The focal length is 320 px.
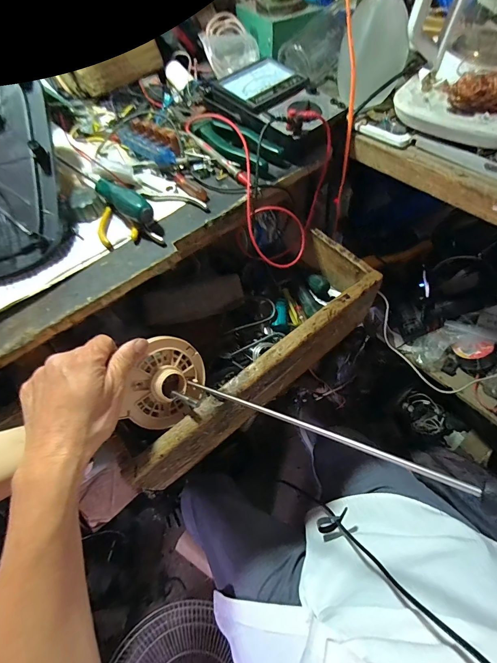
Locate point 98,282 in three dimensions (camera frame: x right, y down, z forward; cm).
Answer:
(-16.5, -5.4, 35.6)

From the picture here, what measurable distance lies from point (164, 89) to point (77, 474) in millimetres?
561

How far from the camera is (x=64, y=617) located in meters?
0.237

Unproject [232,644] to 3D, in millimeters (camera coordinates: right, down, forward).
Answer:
(-23, 443, 461)

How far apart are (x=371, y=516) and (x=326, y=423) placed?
528 millimetres

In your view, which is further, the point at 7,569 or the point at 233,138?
the point at 233,138

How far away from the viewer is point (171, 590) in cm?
88.7

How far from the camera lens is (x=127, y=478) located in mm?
336

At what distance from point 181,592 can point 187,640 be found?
10.9 centimetres

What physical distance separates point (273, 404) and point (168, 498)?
480mm

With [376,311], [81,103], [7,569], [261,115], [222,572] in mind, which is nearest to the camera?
[7,569]

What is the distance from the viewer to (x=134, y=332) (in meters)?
0.501

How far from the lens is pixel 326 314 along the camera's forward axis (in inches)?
16.15

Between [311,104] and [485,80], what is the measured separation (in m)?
0.199

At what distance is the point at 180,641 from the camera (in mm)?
789

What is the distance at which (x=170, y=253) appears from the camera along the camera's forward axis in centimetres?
37.2

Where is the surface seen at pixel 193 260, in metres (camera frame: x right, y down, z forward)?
(-0.095, -0.122, 0.556)

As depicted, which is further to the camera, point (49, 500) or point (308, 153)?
point (308, 153)

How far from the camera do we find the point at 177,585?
88.7 cm

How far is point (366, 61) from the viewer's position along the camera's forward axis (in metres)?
0.418

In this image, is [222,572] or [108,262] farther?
[222,572]

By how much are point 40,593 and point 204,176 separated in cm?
45.5

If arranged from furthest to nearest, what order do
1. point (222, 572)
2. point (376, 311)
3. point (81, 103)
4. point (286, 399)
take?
1. point (286, 399)
2. point (376, 311)
3. point (81, 103)
4. point (222, 572)
